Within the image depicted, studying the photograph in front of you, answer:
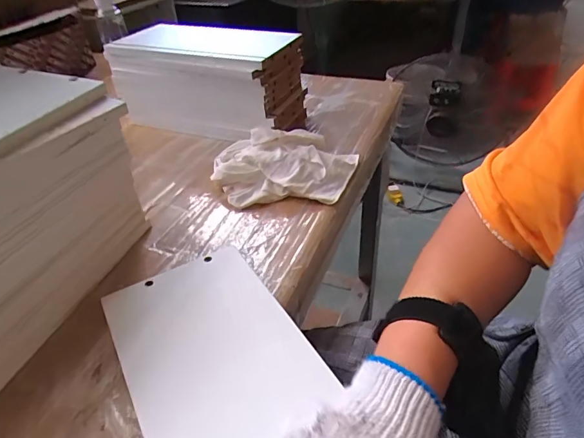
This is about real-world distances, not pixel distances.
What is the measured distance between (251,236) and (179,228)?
98 mm

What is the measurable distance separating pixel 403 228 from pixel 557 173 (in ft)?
5.872

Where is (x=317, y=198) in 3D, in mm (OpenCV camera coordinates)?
(34, -28, 537)

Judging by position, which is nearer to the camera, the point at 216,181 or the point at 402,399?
the point at 402,399

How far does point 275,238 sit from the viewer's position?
48.5 centimetres

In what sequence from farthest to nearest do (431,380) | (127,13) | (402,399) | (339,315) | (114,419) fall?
(127,13) > (339,315) > (114,419) > (431,380) > (402,399)

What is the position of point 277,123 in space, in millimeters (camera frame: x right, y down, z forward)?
(-23, -154, 665)

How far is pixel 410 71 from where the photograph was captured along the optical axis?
203.2 centimetres

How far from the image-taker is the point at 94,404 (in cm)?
33.4

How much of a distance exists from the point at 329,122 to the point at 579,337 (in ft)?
1.949

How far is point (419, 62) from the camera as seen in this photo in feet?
6.865

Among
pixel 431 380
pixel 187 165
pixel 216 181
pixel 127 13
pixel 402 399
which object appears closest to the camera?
pixel 402 399

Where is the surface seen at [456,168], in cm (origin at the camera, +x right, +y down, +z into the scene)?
(80.7, -24.8, 199.6)

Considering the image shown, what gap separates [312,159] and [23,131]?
1.123ft

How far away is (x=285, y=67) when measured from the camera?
0.676m

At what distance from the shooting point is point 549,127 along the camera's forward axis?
0.900ft

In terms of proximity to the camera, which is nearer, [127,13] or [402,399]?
[402,399]

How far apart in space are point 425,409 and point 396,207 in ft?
5.919

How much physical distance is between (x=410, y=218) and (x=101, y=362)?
70.69 inches

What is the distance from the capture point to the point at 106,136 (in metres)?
0.410

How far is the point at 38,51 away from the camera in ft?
3.077

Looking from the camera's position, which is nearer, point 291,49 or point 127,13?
point 291,49

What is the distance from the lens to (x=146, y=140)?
744 millimetres
